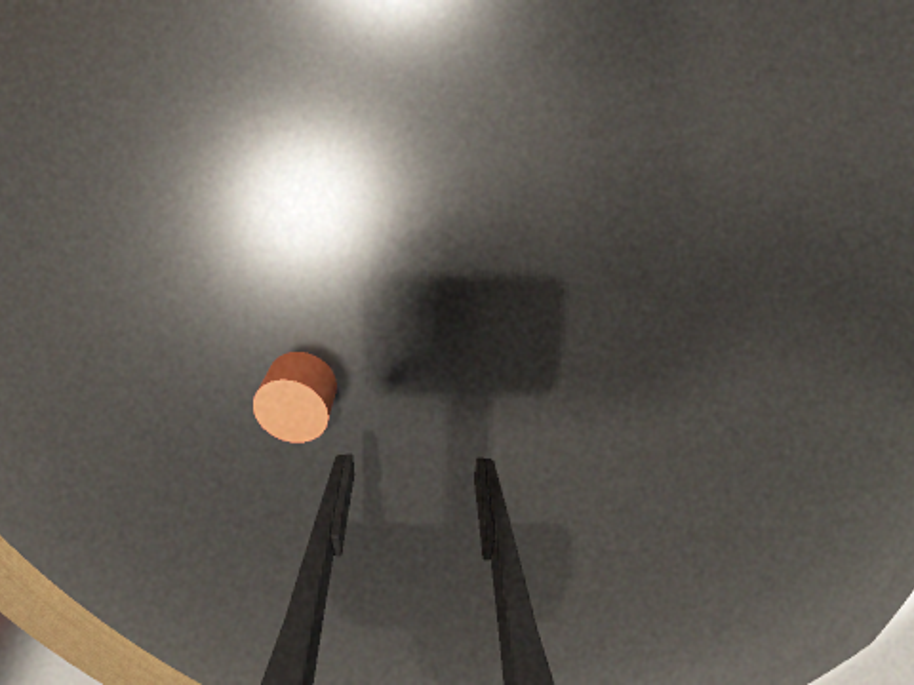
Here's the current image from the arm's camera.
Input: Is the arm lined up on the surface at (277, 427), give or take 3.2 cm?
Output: No.
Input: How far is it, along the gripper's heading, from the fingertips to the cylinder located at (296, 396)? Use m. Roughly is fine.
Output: 0.02
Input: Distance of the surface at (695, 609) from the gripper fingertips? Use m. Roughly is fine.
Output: 0.32
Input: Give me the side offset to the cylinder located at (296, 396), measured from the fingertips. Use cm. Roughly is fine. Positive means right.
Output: -4
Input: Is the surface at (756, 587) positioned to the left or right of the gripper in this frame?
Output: right
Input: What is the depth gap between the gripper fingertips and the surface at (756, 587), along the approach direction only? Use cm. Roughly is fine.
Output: 4
